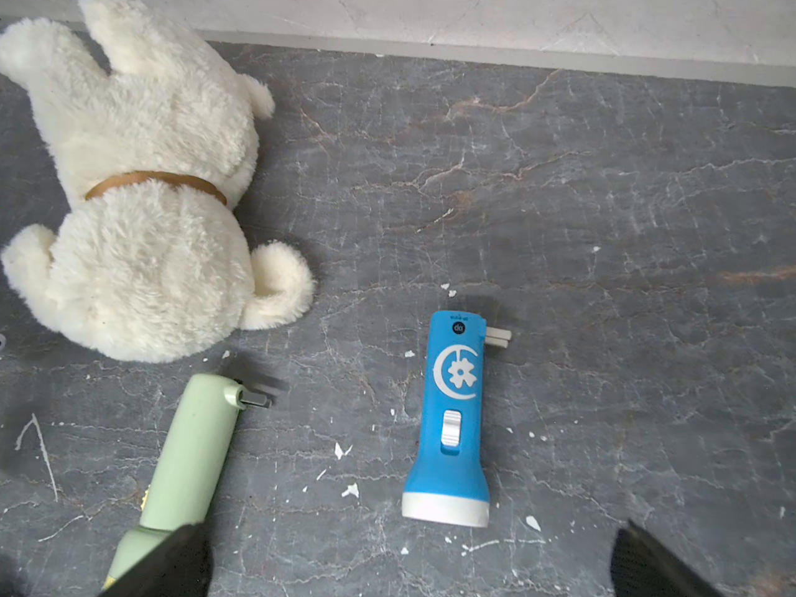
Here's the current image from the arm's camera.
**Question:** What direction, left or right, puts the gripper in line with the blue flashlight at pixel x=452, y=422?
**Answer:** right

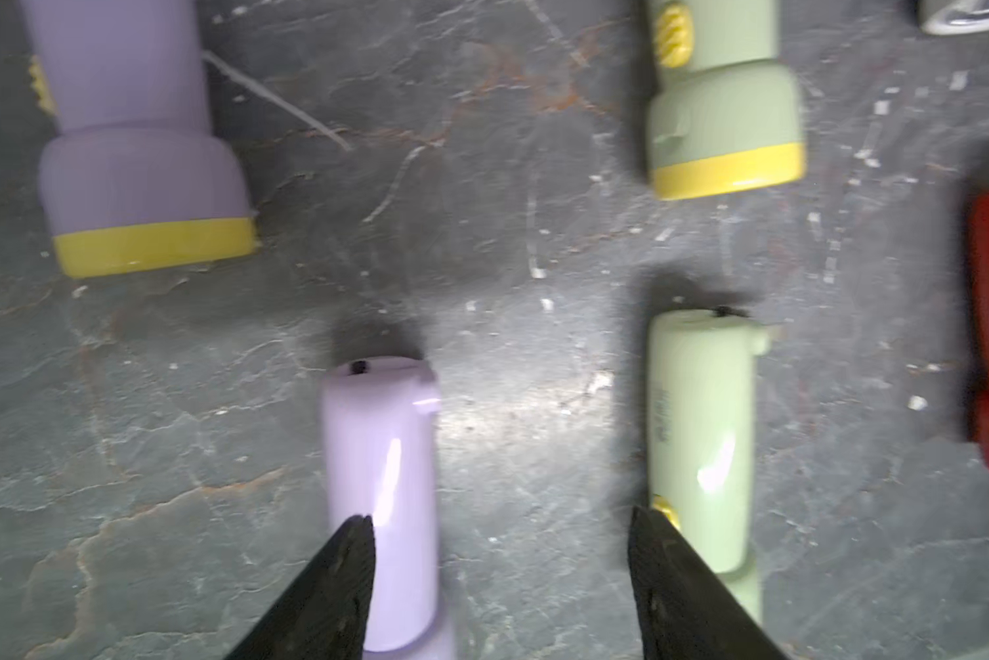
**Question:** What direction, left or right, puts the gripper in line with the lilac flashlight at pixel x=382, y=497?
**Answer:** left

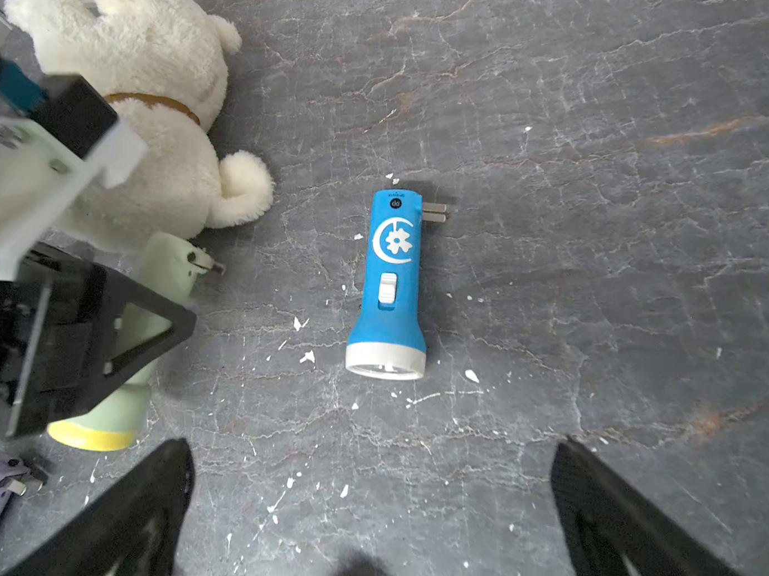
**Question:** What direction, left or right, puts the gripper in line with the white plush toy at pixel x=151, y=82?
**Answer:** left

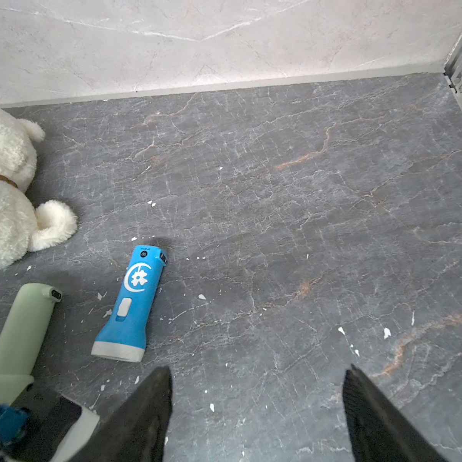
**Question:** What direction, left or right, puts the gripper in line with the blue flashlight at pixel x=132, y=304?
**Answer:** left

